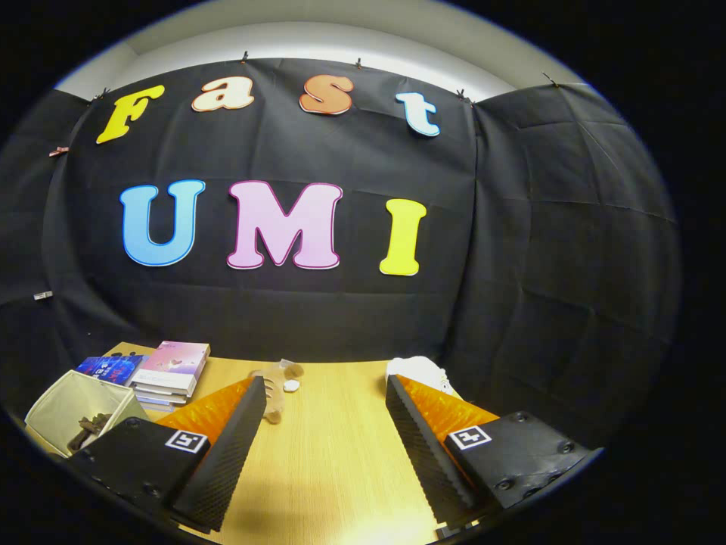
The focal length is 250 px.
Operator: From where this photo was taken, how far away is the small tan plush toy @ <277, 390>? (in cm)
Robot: 49.8 cm, roughly.
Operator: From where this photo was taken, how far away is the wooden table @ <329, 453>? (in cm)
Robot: 35.9 cm, roughly.
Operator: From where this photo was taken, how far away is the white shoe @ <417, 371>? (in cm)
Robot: 53.2 cm, roughly.
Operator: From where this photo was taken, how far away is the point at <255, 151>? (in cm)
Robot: 66.9 cm, roughly.
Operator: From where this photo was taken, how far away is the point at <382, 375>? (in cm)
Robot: 68.3 cm, roughly.
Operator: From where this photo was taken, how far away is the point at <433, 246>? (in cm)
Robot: 91.8 cm, roughly.
